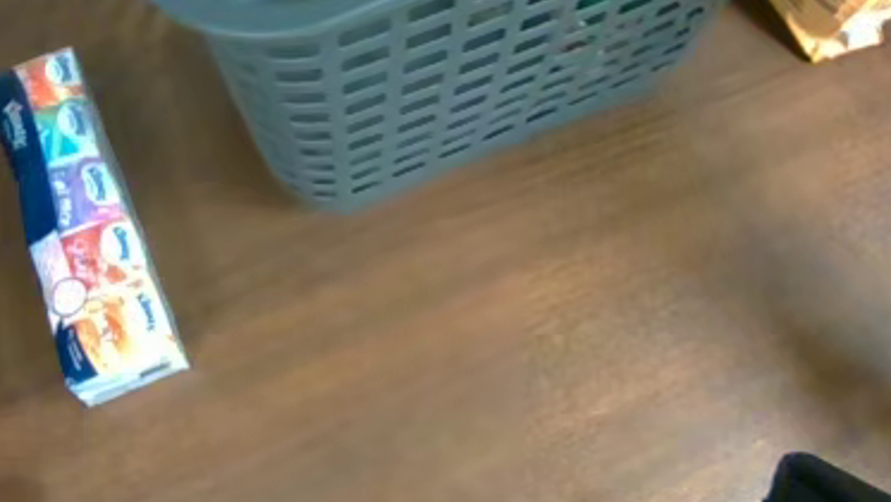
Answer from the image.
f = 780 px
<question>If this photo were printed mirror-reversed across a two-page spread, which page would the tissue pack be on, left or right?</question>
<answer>right</answer>
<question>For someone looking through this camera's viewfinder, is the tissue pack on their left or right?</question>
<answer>left</answer>
